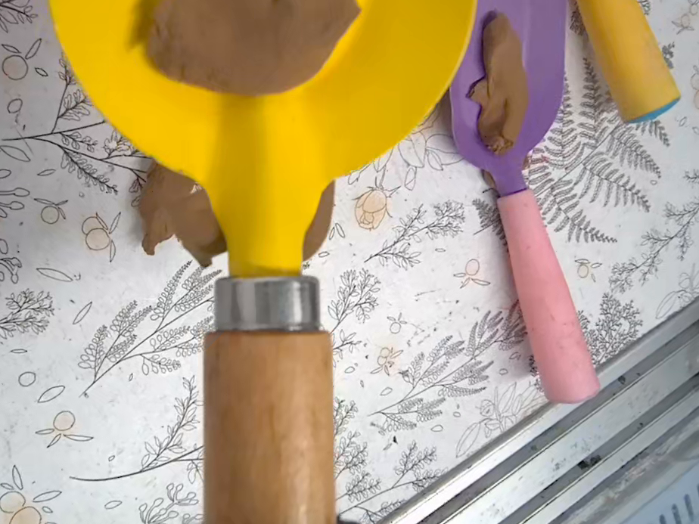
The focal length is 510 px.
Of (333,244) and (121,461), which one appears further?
(333,244)

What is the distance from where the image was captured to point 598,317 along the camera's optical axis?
1.071 feet

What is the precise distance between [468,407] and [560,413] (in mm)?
63

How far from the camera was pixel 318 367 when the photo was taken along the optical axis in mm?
81

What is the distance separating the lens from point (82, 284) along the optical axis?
0.197 m

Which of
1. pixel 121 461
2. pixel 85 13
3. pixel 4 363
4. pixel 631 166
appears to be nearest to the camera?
pixel 85 13

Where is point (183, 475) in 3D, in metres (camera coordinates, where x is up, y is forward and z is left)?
(-0.091, 0.224, 0.076)

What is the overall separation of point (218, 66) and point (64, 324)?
6.25 inches

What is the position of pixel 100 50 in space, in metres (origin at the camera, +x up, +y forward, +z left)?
(0.032, 0.076, 0.040)

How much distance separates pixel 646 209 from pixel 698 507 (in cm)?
18.8

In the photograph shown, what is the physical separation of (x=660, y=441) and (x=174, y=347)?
1.009 ft

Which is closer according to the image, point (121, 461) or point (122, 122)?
point (122, 122)

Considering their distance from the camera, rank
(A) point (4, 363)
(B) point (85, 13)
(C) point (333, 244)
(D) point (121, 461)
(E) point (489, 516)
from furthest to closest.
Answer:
(E) point (489, 516) → (C) point (333, 244) → (D) point (121, 461) → (A) point (4, 363) → (B) point (85, 13)

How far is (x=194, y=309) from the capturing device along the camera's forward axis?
8.64 inches

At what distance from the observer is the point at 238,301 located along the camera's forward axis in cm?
8.0

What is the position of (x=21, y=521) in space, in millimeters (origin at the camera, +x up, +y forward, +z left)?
(-102, 194, 138)

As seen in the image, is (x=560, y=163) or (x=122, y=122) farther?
(x=560, y=163)

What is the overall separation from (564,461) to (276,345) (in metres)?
0.296

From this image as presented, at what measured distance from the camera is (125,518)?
21.3cm

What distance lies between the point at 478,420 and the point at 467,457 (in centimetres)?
2.0

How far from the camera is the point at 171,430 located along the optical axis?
21.9 centimetres

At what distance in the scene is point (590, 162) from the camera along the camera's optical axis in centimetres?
31.3

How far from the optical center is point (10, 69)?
0.179m
